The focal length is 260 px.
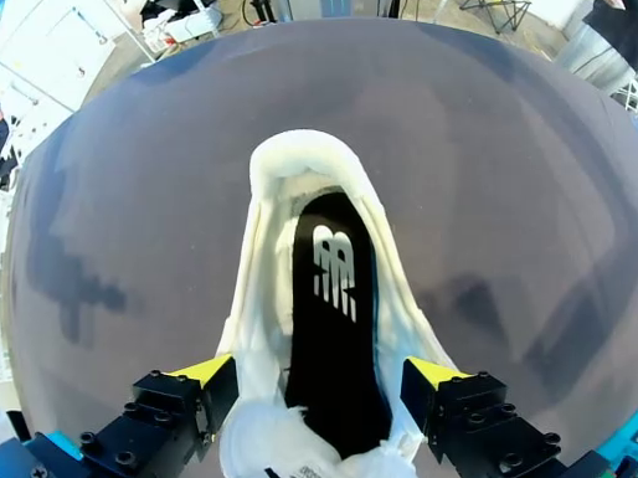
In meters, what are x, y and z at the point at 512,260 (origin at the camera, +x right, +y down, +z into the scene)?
(0.173, 0.015, 0.189)

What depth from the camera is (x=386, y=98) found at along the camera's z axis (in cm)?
23.1

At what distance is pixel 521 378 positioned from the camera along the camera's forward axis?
0.16 m

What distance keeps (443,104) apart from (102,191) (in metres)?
0.41

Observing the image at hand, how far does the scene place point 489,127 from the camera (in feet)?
0.71

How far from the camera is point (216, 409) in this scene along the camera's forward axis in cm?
7.7

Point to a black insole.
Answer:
(329, 317)

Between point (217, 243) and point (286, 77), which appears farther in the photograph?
point (286, 77)

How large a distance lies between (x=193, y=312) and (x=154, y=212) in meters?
0.11

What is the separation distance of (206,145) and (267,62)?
127 mm

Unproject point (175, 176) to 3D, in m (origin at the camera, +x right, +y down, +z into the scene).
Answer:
(-0.147, -0.066, 0.237)

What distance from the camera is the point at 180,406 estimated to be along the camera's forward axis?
58mm

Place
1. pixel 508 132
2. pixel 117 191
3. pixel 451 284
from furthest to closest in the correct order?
pixel 117 191 → pixel 508 132 → pixel 451 284

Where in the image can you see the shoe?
(267,330)

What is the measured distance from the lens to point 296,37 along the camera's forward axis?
0.867ft

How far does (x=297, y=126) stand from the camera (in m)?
0.23

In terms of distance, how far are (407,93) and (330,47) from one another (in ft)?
0.37

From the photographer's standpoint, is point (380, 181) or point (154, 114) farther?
point (154, 114)

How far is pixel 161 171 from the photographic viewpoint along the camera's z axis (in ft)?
0.79
